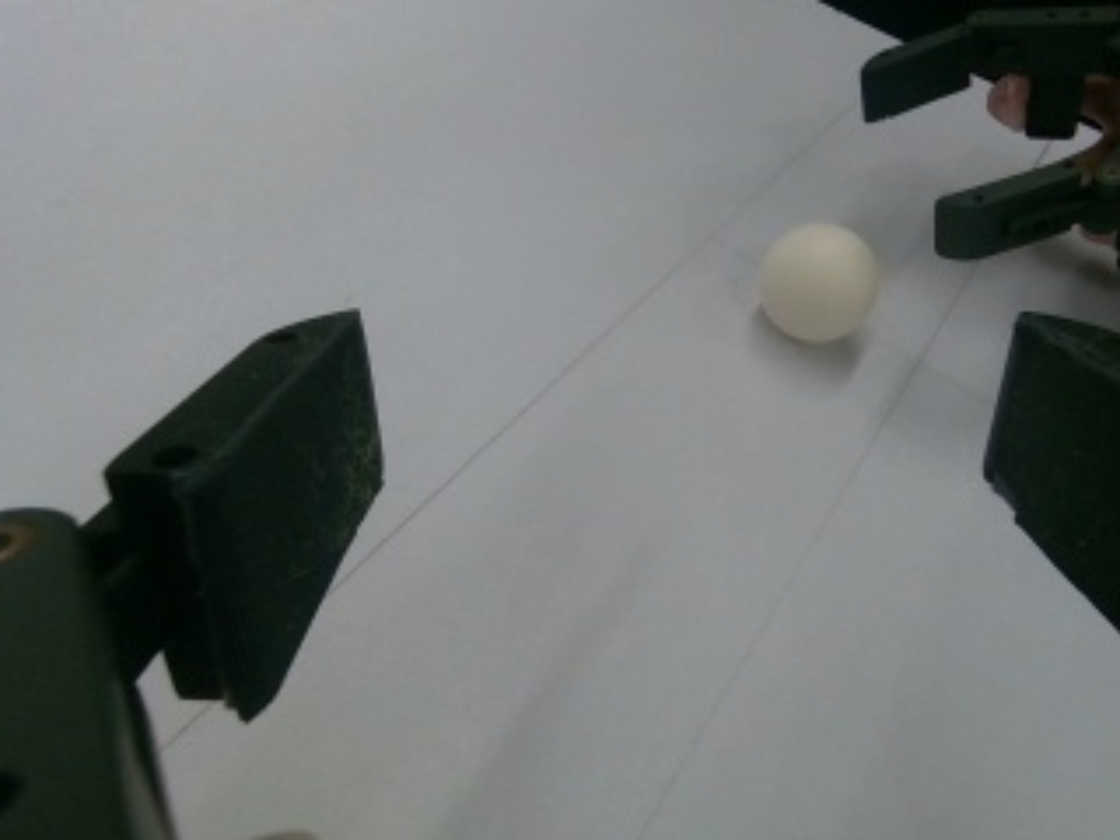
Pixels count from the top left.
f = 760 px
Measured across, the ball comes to 3.8 cm.
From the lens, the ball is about 24.5 cm away.
